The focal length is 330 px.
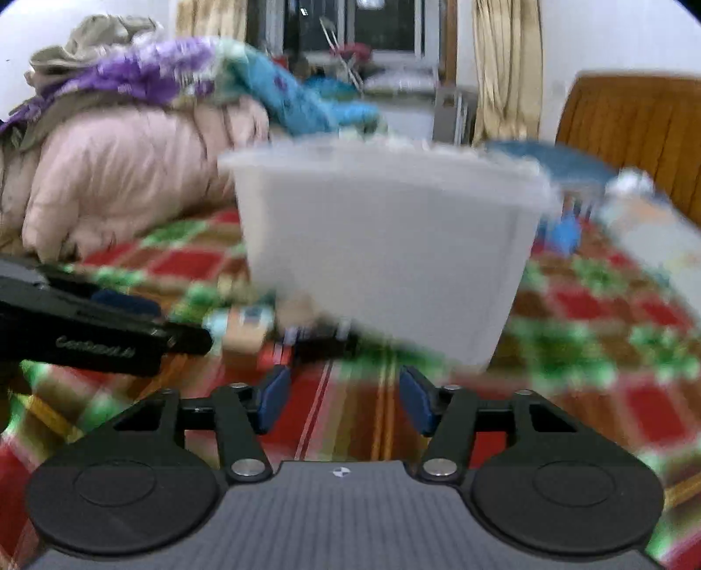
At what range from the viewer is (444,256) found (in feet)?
0.66

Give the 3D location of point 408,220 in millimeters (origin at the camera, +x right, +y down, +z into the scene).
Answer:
(39, -46, 199)

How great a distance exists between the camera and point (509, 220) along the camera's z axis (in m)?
0.17

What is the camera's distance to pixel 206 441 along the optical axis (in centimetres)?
16.7

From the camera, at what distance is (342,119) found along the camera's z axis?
3.705 feet

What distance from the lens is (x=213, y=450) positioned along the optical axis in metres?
0.16

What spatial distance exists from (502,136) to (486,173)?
1.56 meters

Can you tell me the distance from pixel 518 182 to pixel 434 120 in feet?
6.29

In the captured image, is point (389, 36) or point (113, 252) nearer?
point (113, 252)

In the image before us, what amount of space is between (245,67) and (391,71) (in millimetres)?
2073

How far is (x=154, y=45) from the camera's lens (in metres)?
0.39

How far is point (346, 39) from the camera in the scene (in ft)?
6.89

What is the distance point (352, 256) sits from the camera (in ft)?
0.78

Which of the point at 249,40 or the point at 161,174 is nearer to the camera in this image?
the point at 161,174

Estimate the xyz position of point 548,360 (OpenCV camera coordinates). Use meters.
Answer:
(0.174, 0.057, 0.238)

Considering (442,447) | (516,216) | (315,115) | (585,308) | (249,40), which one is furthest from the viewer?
(249,40)

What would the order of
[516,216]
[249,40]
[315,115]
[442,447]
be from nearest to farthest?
[442,447], [516,216], [315,115], [249,40]

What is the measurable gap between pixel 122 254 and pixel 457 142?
204.3 cm

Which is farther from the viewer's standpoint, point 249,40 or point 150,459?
point 249,40

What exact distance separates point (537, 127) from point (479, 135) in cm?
44.3

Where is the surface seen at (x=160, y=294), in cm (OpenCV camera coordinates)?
(-19.9, 0.0, 30.9)

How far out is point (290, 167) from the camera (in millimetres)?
215

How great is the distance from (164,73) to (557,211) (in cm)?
59.6
